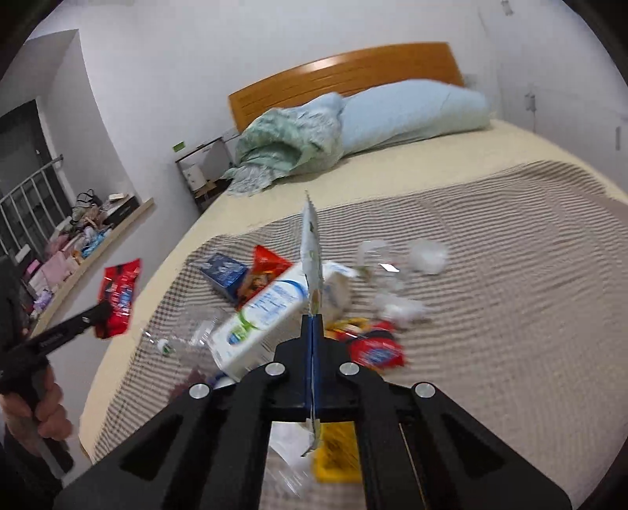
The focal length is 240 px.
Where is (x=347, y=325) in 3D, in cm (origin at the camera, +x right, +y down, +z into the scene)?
(4.9, 9.0, 33.2)

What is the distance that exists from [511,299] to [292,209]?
0.637m

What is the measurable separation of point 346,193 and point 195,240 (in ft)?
1.879

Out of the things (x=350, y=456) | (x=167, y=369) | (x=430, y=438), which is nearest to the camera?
(x=430, y=438)

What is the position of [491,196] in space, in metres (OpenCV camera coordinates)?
(0.449, -0.162, 0.468)

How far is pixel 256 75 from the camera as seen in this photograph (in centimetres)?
138.7

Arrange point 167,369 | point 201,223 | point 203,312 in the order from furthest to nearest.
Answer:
1. point 201,223
2. point 203,312
3. point 167,369

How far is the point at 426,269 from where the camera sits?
1.232 ft

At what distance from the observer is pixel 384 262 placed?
360 mm

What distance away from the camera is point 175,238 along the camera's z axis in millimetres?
1576

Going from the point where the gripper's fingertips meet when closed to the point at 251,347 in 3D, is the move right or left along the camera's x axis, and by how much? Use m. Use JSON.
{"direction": "left", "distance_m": 0.078}

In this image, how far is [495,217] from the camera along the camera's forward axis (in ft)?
1.352

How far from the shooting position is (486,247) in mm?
364

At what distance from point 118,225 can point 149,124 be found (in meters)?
0.861

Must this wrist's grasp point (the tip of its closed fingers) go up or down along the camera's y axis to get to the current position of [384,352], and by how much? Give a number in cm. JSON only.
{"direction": "down", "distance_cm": 7.3}

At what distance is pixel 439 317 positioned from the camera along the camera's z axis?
0.304 m

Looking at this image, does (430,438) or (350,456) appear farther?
(350,456)

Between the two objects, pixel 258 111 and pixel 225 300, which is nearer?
pixel 225 300

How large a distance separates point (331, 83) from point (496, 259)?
5.272 ft

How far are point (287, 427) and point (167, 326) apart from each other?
15.33 inches

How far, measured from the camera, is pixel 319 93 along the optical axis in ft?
4.586

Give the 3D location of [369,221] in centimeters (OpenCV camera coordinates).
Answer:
(13.3, -9.5, 55.9)

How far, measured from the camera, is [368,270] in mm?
379

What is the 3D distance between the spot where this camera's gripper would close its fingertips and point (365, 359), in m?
0.168

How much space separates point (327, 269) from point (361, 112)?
0.976 meters

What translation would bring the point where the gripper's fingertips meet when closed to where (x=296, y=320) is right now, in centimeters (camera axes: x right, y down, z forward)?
(-2.3, 4.1, 18.2)

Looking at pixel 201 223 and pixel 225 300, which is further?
pixel 201 223
